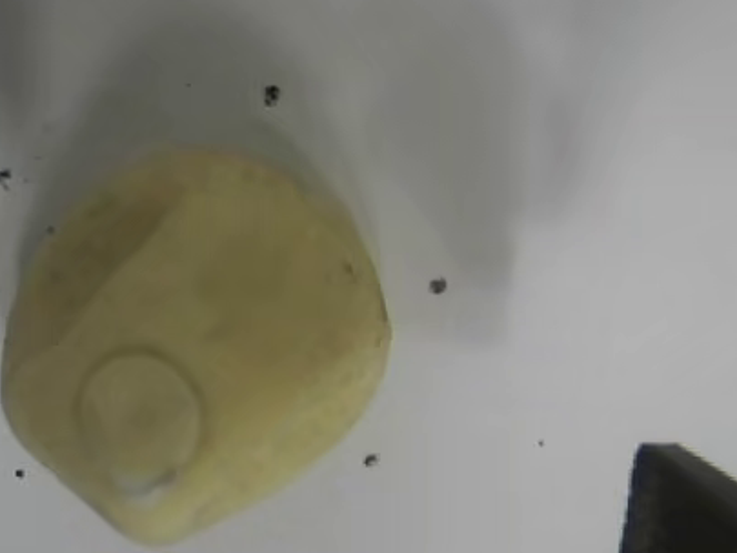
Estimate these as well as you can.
Prompt: How far is the spot at x=246, y=326 from where the picture was taken? Tell me briefly.
Response: Close to 12.7 centimeters.

Prompt: Along the viewing direction, how far away is the spot at x=128, y=79? Tell me briefly.
Response: Roughly 15.2 centimeters.

Prompt: camera to the spot at x=244, y=366 distance pls
Tell me briefly.
Response: 12.6 centimeters or so.

Prompt: depth of the spot at x=399, y=219 relative to the spot at x=641, y=528, how much more
Tell me briefly.
Response: The spot at x=399, y=219 is 4.2 centimeters farther back.

Prompt: How far does the spot at x=135, y=299 lie from the point of view of this shot? Tell me briefly.
Response: 12.6 centimeters, roughly.

Prompt: Estimate, in the real 3D scene, the distance from the spot at x=246, y=326 to the spot at x=399, y=219. Tell me briefly.
Response: About 4.6 centimeters.

Prompt: How much is the distance from the spot at x=386, y=306 to the spot at x=641, y=528? Tell me briefly.
Response: 6.2 centimeters or so.

